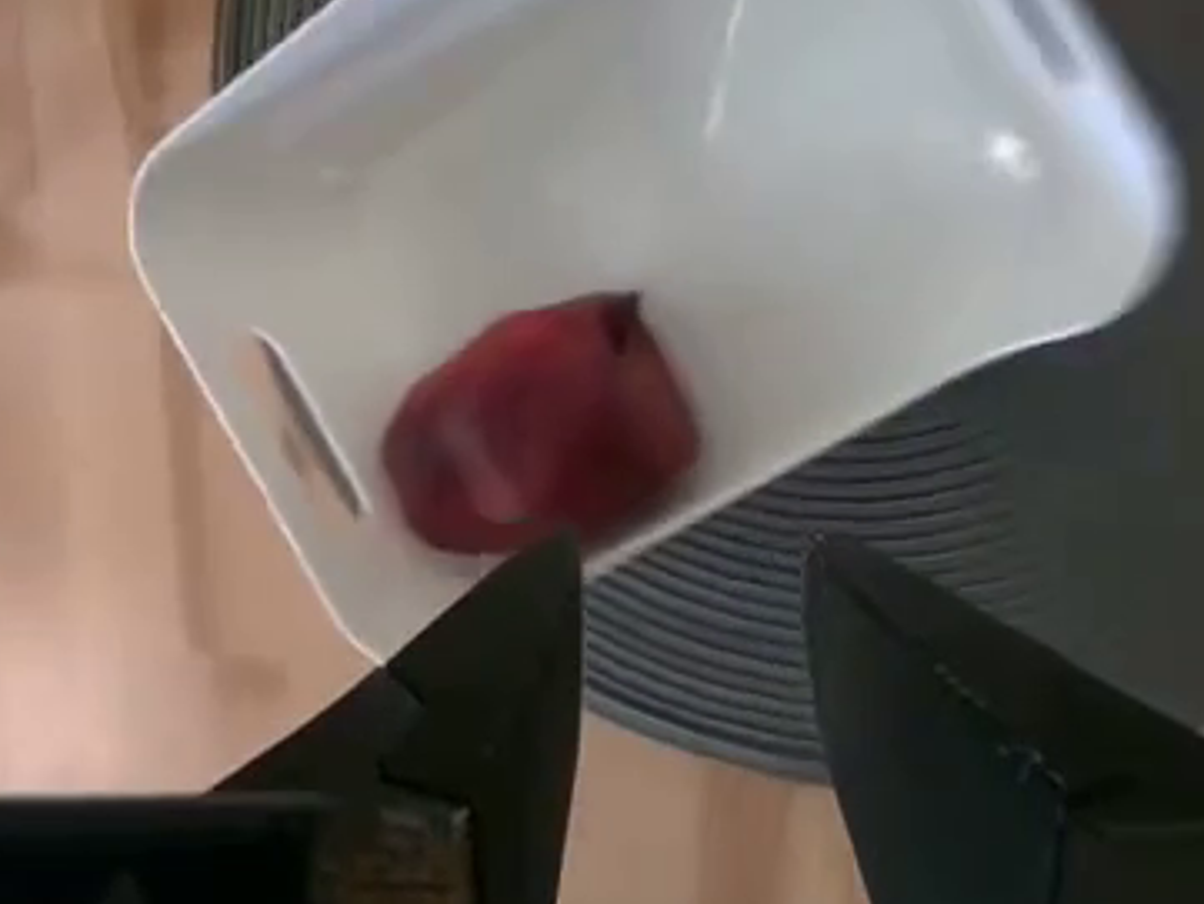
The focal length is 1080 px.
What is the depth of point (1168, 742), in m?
0.064
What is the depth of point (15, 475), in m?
0.383
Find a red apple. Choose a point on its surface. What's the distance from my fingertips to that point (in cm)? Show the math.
Where the fingertips would meet: pixel (697, 577), depth ≈ 11.0 cm
Red apple: pixel (538, 441), depth ≈ 25.0 cm
Forward = object depth - fingertip depth = 25.0 - 11.0 = 14.0 cm
Right of the fingertips ≈ -2.4 cm
Down from the fingertips ≈ -0.7 cm
Distance = √(forward² + right² + down²) = √(14.0² + (-2.4)² + (-0.7)²) = 14.2 cm
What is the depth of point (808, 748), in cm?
30.3
